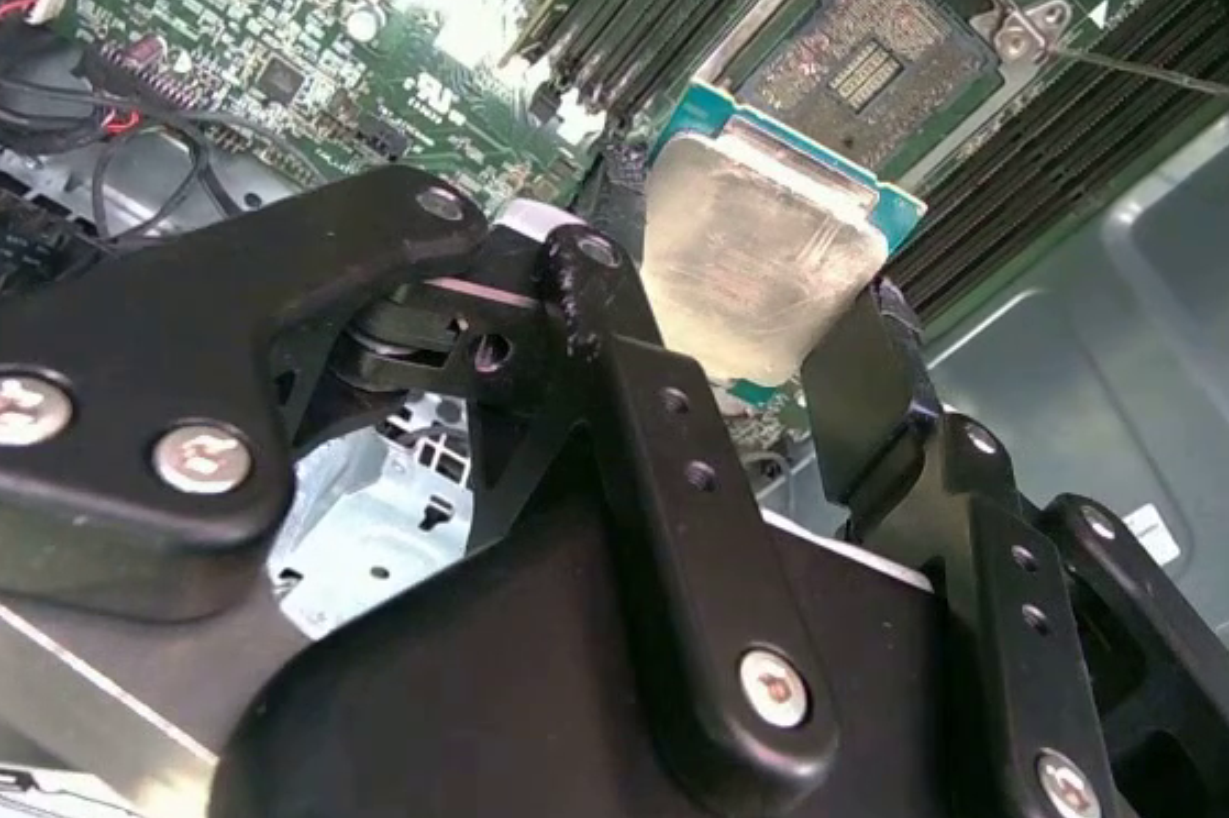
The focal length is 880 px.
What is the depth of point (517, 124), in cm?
26.6
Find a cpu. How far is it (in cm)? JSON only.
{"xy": [755, 260], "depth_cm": 14.7}
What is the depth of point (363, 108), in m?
0.263
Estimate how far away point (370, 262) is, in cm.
8.9
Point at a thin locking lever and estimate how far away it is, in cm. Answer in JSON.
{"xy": [1150, 71], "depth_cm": 24.6}
